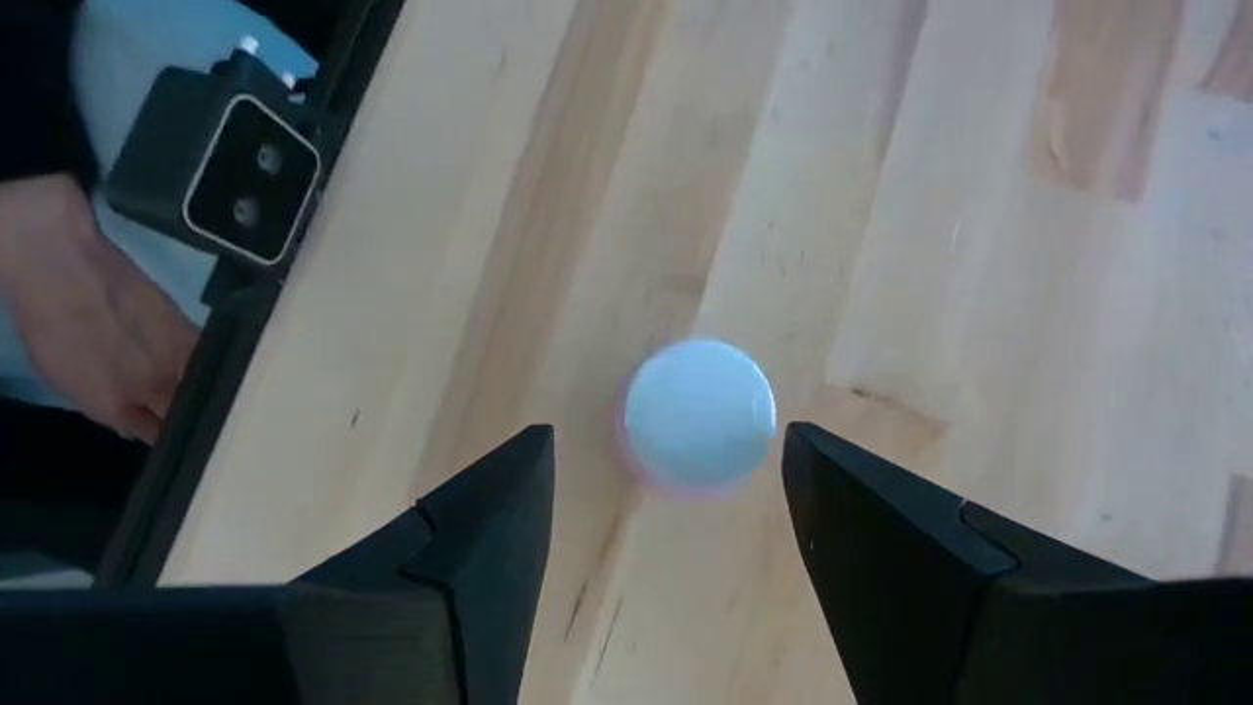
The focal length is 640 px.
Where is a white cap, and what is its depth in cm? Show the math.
Position in the image: (697, 429)
Edge pixels: (621, 416), (774, 416)
Span in pixels = 774 - 621 = 153 px
True span ≈ 2.7 cm
Distance from the camera = focal length · true span / span in pixels = 640 · 2.7 / 153 = 11.3 cm
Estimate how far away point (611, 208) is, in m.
0.223
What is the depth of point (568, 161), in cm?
22.7
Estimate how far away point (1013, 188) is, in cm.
22.0
